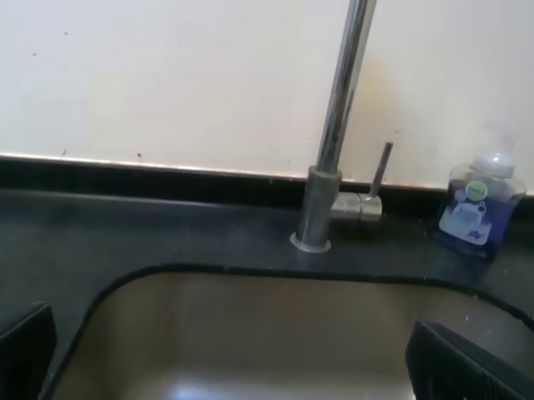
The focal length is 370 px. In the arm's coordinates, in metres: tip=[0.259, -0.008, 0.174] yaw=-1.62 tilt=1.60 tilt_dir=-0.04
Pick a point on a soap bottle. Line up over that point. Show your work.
Soap bottle: pixel (480, 206)
Going straight down, the gripper lands: below the image
Error right in the image ≈ 0.292 m
Error up in the image ≈ 0.316 m
Image right, in the arm's axes = (cos(yaw), sin(yaw)) = (cos(-1.62), sin(-1.62)) = (-0.049, -0.999)
Image up, in the arm's axes = (-sin(yaw), cos(yaw)) = (0.999, -0.049)
Move = error right * image right + error up * image up = 0.292 * (-0.049, -0.999) + 0.316 * (0.999, -0.049) = (0.301, -0.307) m
Target = tip + move = (0.259, -0.008) + (0.301, -0.307) = (0.560, -0.315) m
Length of the move = sqrt(0.301^2 + (-0.307)^2) = 0.430 m
Lined up already (within 0.02 m)? 0.430 >= 0.02, so no
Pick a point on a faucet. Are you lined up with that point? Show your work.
Faucet: pixel (338, 122)
Going straight down, the gripper lands: below the image
Error right in the image ≈ 0.101 m
Error up in the image ≈ 0.291 m
Image right, in the arm's axes = (cos(yaw), sin(yaw)) = (cos(-1.62), sin(-1.62)) = (-0.049, -0.999)
Image up, in the arm's axes = (-sin(yaw), cos(yaw)) = (0.999, -0.049)
Move = error right * image right + error up * image up = 0.101 * (-0.049, -0.999) + 0.291 * (0.999, -0.049) = (0.286, -0.115) m
Target = tip + move = (0.259, -0.008) + (0.286, -0.115) = (0.545, -0.123) m
Length of the move = sqrt(0.286^2 + (-0.115)^2) = 0.308 m
Lined up (within 0.02 m)? 0.308 >= 0.02, so no
